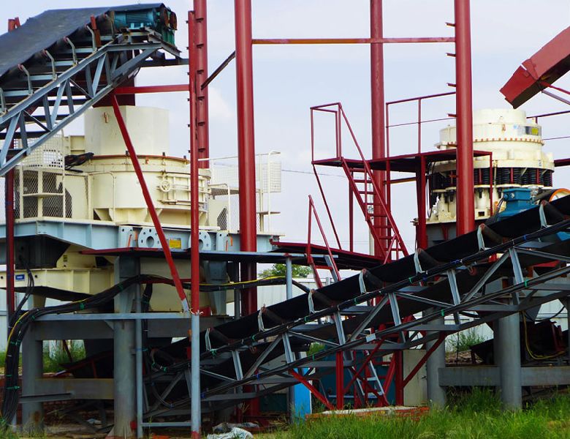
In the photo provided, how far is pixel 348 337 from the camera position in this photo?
57.1 ft

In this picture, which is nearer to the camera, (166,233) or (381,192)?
(166,233)

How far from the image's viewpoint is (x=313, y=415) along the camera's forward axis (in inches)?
610

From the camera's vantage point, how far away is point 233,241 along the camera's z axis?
790 inches

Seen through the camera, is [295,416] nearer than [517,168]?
Yes

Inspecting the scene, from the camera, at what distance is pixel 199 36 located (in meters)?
17.2

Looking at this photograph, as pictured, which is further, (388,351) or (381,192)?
(381,192)

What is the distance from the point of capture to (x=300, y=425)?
1496cm

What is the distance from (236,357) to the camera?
17.7 metres

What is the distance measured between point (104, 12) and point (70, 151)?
3196 millimetres

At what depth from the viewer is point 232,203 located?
21047 millimetres

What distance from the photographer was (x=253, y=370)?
57.3ft

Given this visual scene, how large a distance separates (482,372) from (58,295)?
8.02 metres

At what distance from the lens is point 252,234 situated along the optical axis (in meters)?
19.9

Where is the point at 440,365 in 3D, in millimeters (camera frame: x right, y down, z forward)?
(2954, 2773, 19375)

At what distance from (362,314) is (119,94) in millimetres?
6175

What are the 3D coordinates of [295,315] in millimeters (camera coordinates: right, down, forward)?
(182, 1648, 17469)

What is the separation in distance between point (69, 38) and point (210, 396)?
21.9 feet

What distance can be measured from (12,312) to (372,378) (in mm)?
7112

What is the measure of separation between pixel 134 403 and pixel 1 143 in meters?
5.43

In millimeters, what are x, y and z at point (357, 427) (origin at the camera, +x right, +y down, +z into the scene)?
(993, 2839, 13906)
